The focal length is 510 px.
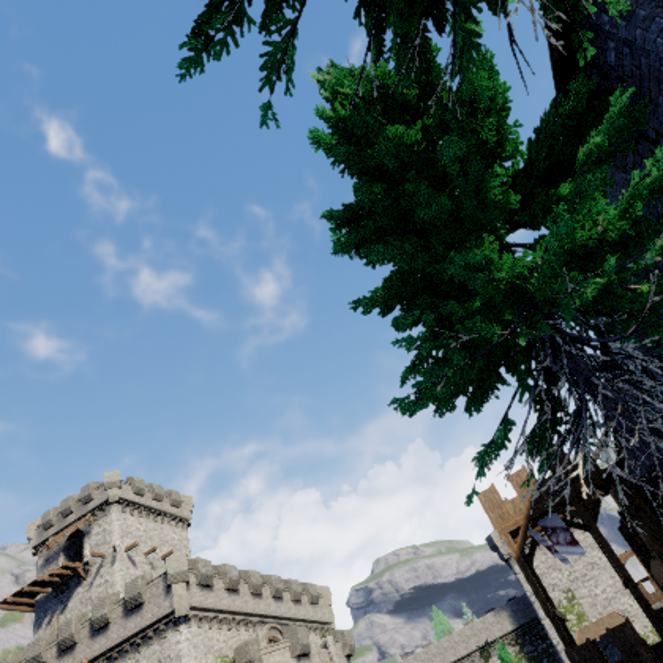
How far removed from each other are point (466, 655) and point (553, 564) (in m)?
14.2

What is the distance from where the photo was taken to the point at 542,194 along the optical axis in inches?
280

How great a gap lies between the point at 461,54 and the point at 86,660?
42277mm

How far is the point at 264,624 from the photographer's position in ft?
129

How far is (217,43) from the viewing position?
17.0ft

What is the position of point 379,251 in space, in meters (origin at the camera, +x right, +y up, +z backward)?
(0.70, 1.06, -6.93)

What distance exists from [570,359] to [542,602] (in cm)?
2035

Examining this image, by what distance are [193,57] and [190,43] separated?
144mm

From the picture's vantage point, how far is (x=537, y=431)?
7.09 m

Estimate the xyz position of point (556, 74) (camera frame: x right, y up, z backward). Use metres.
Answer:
(6.59, 7.37, -14.56)

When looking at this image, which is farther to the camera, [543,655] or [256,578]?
[543,655]

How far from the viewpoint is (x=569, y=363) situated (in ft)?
21.7

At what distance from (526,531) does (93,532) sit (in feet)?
137

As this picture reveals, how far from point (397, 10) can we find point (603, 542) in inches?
930

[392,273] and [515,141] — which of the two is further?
[392,273]

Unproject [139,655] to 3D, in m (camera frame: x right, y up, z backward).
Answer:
(-12.36, -21.36, -33.15)

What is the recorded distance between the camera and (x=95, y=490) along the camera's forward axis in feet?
168

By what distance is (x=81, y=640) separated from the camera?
3572 cm

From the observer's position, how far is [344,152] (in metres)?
8.11

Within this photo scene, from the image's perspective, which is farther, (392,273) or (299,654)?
(299,654)

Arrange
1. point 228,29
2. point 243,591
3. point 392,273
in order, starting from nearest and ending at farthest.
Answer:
point 228,29, point 392,273, point 243,591

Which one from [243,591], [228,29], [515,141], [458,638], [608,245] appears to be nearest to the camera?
[228,29]

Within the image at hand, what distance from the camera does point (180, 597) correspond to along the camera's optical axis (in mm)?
33537
